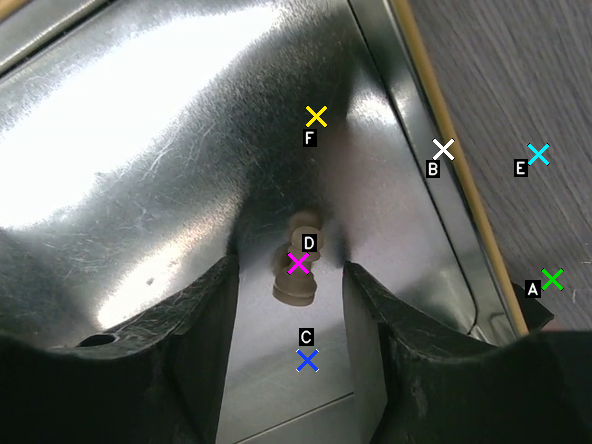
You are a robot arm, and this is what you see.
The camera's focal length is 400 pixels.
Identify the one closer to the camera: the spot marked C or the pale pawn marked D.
It looks like the pale pawn marked D is nearer.
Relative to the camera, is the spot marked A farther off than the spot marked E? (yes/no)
yes
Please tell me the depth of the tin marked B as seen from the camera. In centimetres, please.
About 14.4 cm from the camera.
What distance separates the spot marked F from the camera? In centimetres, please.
Somewhere near 13.3 cm.
